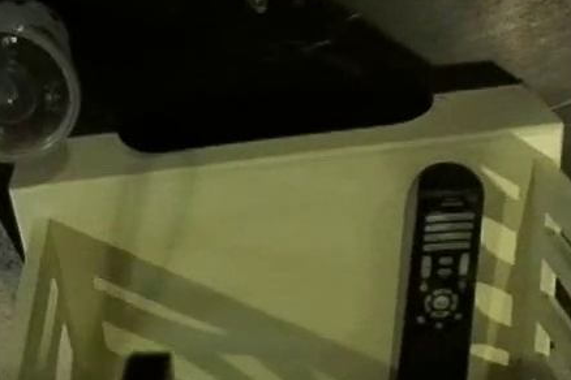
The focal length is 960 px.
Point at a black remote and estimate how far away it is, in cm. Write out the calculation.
Location: (447, 198)
Edge pixels: (405, 289), (473, 296)
Apparent size = √((473 - 405)² + (296 - 289)²) = 68 px
True size ≈ 5.5 cm
Distance = focal length · true size / apparent size = 960 · 5.5 / 68 = 77.6 cm
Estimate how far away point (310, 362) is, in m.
0.802
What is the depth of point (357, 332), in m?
0.790
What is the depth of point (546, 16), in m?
0.756
